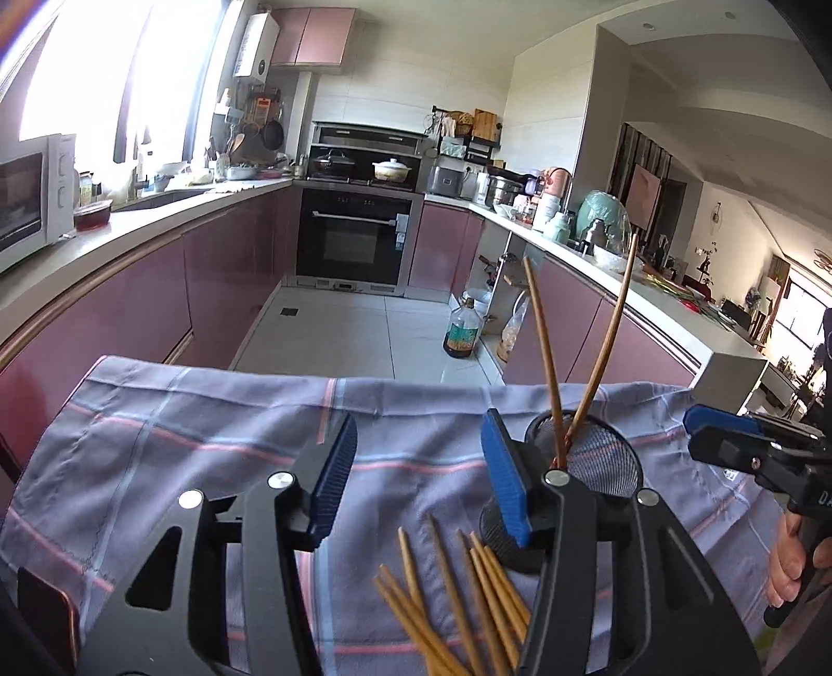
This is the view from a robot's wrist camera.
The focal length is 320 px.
**Question:** Is the width of the oil bottle located at (460, 333) smaller than 8 cm?
1. Yes 2. No
**Answer:** 2.

**Question:** compared to the purple plaid cloth located at (182, 432), is the oil bottle located at (460, 333) farther from or closer to the camera?
1. closer 2. farther
**Answer:** 2.

**Question:** With the oil bottle located at (460, 333) as the reference, is the purple plaid cloth located at (182, 432) to its left or right in the image?
1. right 2. left
**Answer:** 2.

